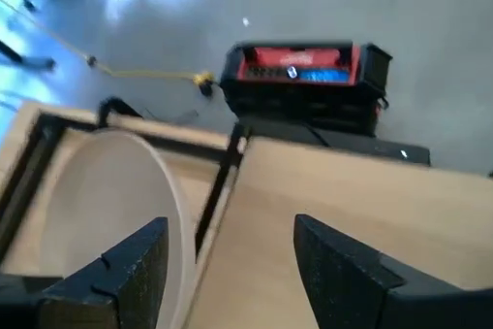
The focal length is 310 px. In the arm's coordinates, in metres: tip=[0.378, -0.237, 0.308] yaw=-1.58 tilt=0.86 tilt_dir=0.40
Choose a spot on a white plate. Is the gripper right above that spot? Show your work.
White plate: pixel (117, 189)
Going straight down, the gripper lands at: (303, 275)
Gap right in the picture ≈ -0.134 m
Gap up in the picture ≈ 0.068 m
Picture right, in the arm's axes = (cos(yaw), sin(yaw)) = (cos(-1.58), sin(-1.58)) = (-0.009, -1.000)
Picture up, in the arm's axes = (-sin(yaw), cos(yaw)) = (1.000, -0.009)
Move = gap right × picture right + gap up × picture up = -0.134 × (-0.009, -1.000) + 0.068 × (1.000, -0.009) = (0.069, 0.133) m
Goal = tip + move = (0.378, -0.237) + (0.069, 0.133) = (0.447, -0.104) m
Distance to move = √(0.069² + 0.133²) = 0.150 m
Lined up (within 0.02 m)? 0.150 ≥ 0.02, so no
